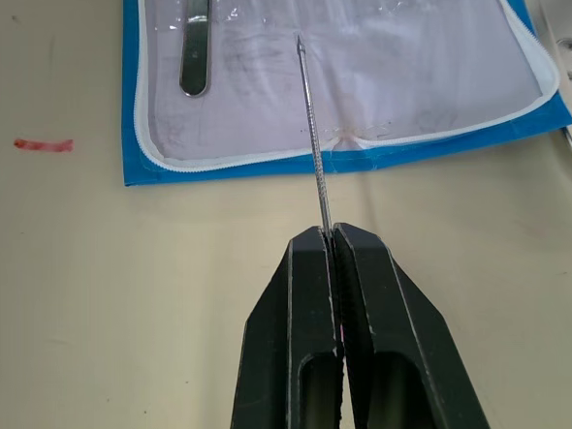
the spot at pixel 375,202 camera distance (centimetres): 16.2
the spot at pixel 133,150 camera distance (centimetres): 15.2
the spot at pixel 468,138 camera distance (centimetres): 15.3
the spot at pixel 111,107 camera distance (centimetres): 16.1
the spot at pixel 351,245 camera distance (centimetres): 7.8
